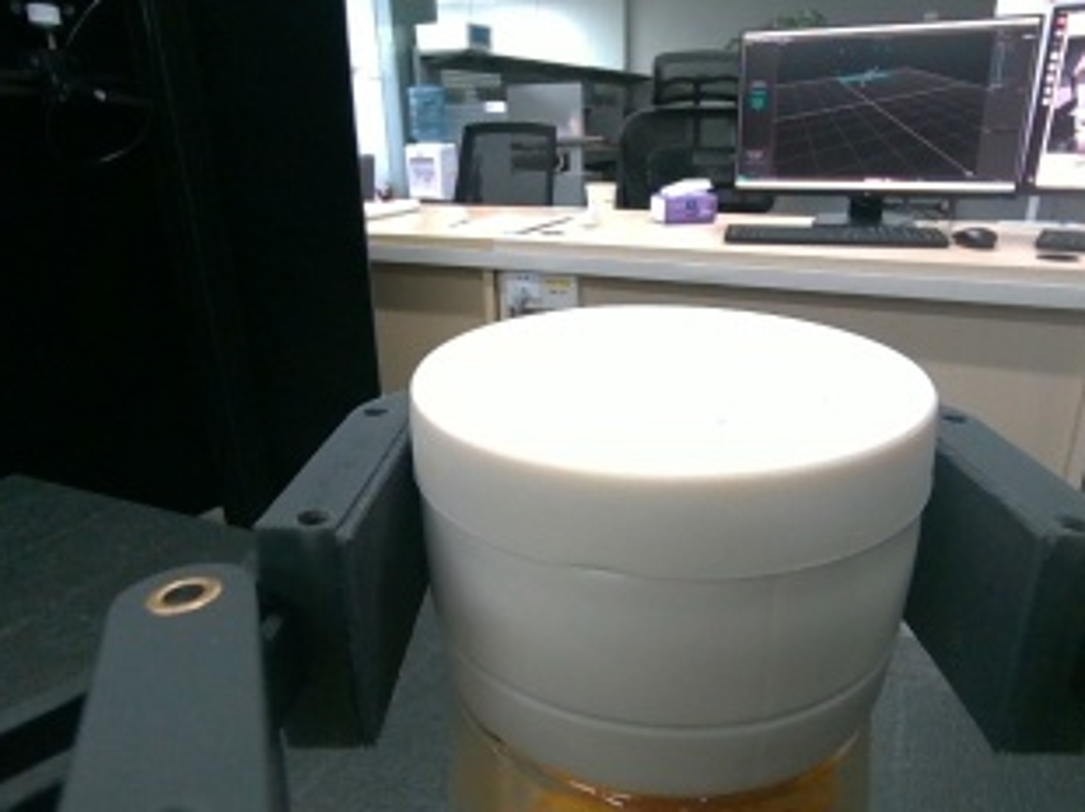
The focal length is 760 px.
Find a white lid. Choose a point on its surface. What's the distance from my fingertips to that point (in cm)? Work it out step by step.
Where the fingertips would meet: at (643, 452), depth ≈ 11.2 cm
White lid: at (677, 481), depth ≈ 6.2 cm
Ahead = object depth - fingertip depth = 6.2 - 11.2 = -5.0 cm
Right of the fingertips ≈ -0.1 cm
Down from the fingertips ≈ -0.1 cm
Total distance = sqrt(ahead^2 + right^2 + down^2) = sqrt((-5.0)^2 + (-0.1)^2 + (-0.1)^2) = 5.0 cm
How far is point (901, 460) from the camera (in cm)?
6.9
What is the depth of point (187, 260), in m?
1.344
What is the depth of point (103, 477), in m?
1.362
